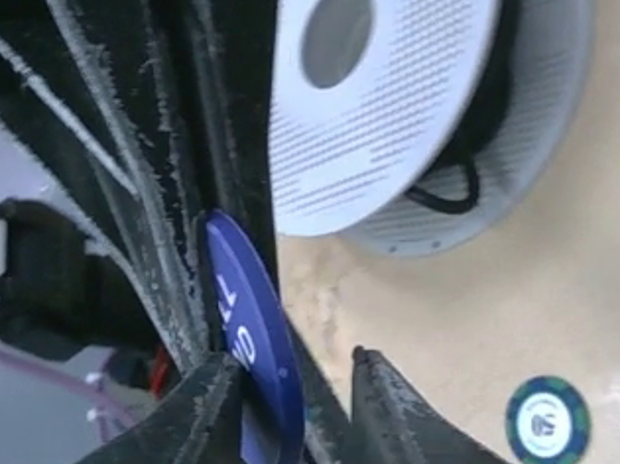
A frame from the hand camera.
The distance from the camera to the spot at pixel 138,305 is 569 mm.
The distance from the camera to the spot at pixel 333,341 is 475 mm.
The distance from the camera to the spot at pixel 99,59 is 134 mm.
The distance from the camera to the spot at pixel 424,280 is 430 mm.
